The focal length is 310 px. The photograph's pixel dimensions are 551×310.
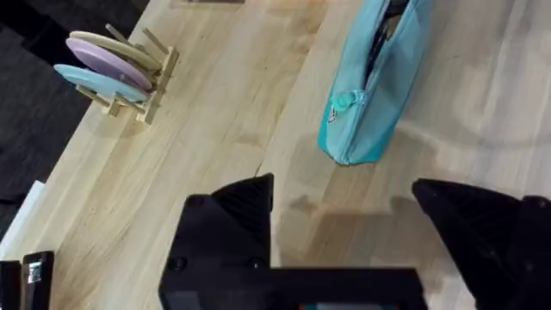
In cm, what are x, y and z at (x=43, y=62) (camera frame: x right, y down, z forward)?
(-145.3, -60.7, 198.3)

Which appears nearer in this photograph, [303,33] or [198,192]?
[198,192]

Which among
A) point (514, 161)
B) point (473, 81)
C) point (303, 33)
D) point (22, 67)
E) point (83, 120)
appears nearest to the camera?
point (514, 161)

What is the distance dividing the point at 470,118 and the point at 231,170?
11.60 inches

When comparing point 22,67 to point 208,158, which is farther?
point 22,67

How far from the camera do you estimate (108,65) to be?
39.3 cm

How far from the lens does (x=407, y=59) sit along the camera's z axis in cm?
33.8

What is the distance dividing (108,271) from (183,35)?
369 millimetres

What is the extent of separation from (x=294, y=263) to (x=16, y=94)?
233.0cm

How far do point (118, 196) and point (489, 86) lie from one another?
50.0 cm

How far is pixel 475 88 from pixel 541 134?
3.27 inches

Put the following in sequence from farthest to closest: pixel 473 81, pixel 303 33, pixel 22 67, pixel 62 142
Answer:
pixel 22 67, pixel 62 142, pixel 303 33, pixel 473 81

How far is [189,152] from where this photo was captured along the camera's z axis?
1.439ft

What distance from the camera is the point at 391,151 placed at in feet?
1.219

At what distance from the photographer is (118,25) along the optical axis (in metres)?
1.855

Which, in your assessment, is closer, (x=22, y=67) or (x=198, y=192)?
(x=198, y=192)

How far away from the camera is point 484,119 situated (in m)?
0.357

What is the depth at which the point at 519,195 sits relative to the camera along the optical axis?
1.071ft

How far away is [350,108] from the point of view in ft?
0.995

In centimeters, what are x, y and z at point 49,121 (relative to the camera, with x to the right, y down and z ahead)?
(-129.1, -21.1, 181.0)

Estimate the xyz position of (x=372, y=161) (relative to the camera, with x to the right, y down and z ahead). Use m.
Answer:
(0.118, 0.004, 0.372)

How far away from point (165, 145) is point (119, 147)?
8.0 cm

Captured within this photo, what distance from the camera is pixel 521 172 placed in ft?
1.089
